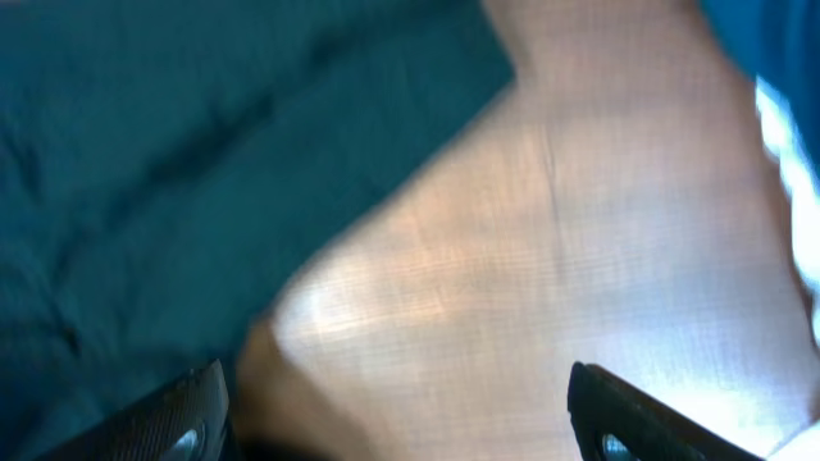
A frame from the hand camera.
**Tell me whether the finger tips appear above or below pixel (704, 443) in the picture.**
above

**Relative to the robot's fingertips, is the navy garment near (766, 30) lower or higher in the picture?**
higher

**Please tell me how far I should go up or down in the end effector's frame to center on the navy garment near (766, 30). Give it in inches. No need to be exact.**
3 inches up

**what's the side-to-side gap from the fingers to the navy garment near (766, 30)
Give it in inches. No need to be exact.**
7 inches to the right

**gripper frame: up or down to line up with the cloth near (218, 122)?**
up

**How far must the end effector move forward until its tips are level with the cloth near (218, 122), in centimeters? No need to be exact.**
19 centimeters

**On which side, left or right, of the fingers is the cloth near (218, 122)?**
left

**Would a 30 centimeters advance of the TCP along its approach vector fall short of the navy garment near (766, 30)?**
no

